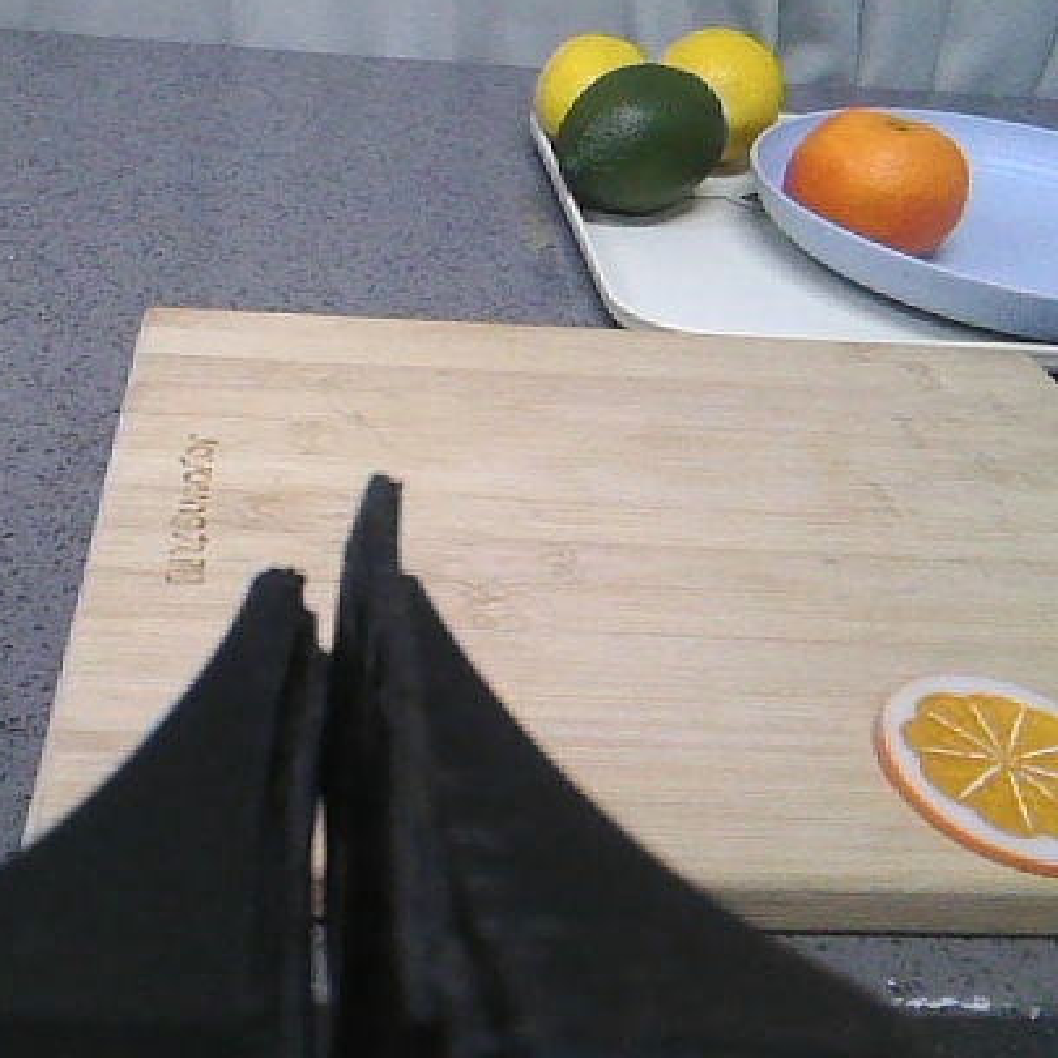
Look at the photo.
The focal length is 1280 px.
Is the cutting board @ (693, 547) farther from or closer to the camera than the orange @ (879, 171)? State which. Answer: Closer
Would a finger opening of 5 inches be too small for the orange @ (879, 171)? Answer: No
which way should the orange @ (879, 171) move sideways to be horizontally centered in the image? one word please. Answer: Left
